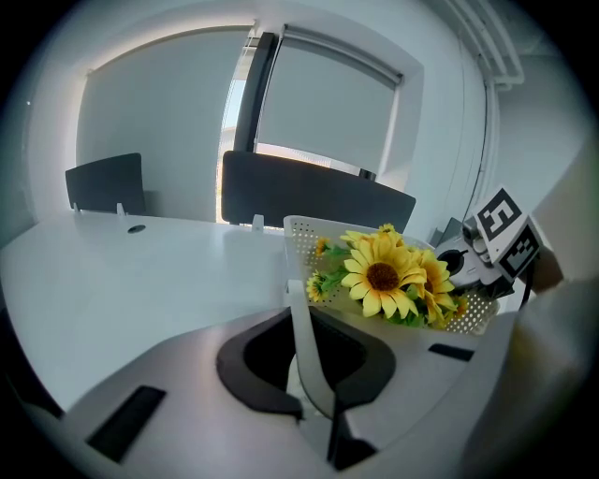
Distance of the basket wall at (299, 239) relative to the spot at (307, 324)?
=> The straight-line distance between the spot at (307, 324) and the basket wall at (299, 239) is 17 cm.
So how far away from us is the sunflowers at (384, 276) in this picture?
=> The camera's distance to the sunflowers at (384, 276) comes out to 14 cm.
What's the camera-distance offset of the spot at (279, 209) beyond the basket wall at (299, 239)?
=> The spot at (279, 209) is farther from the camera than the basket wall at (299, 239) by 22 cm.
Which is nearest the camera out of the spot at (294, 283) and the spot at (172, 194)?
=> Between the spot at (172, 194) and the spot at (294, 283), the nearer to the camera turns out to be the spot at (294, 283).
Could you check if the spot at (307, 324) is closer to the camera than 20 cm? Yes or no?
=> yes
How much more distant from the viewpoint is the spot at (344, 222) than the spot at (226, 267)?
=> The difference in camera distance, the spot at (344, 222) minus the spot at (226, 267), is 23 cm.
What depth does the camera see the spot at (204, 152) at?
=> The scene depth at the spot at (204, 152) is 48 cm.
